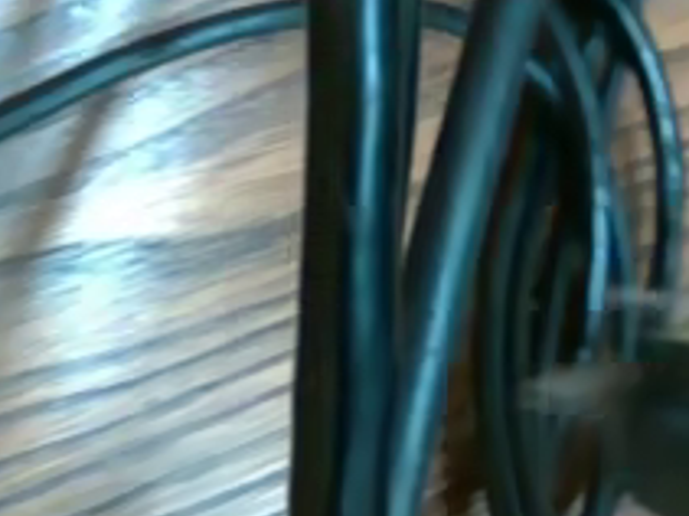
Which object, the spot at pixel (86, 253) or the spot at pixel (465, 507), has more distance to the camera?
spot at pixel (465, 507)
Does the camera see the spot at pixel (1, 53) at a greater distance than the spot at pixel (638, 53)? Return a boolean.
False
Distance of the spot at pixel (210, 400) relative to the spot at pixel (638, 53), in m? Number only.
0.085
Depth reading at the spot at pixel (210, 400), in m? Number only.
0.152
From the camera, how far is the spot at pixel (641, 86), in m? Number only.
0.169
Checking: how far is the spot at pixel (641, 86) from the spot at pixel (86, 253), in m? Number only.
0.090
